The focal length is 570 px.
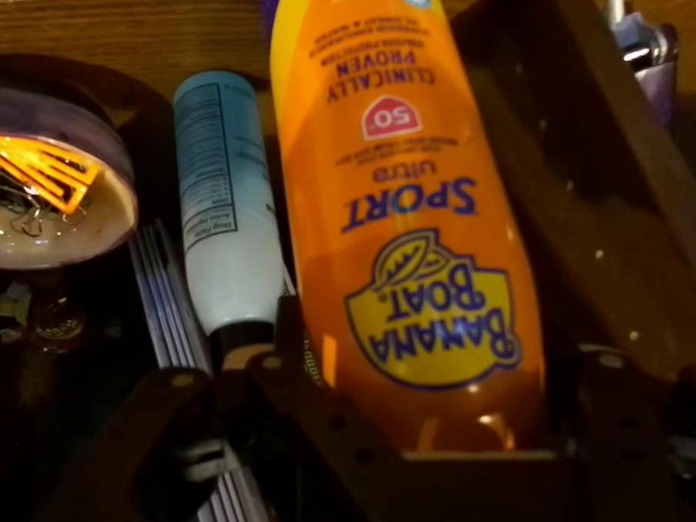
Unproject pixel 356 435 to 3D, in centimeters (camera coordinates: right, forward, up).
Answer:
(0.1, 9.3, -2.9)

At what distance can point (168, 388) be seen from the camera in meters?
0.109

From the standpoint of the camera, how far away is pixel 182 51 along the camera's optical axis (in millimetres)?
239

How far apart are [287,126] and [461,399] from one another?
8.9cm

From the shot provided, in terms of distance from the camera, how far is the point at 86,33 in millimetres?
220

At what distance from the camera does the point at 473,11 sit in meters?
0.256

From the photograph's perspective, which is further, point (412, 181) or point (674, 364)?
point (674, 364)

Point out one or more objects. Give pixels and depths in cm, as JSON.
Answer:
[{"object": "bottle", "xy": [405, 191], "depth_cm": 13.6}]

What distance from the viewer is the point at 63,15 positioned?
211 millimetres

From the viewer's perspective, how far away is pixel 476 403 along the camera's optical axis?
12.1cm

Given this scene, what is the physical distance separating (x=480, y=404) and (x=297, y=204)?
7.0cm

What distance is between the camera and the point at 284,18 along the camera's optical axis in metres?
0.171

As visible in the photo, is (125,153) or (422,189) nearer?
(422,189)

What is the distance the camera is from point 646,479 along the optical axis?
0.277 feet

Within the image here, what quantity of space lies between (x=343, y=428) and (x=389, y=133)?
77mm

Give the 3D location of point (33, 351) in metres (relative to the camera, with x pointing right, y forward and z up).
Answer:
(-0.256, 0.441, -0.074)

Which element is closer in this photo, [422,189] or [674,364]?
[422,189]

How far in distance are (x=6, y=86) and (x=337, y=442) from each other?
201 millimetres
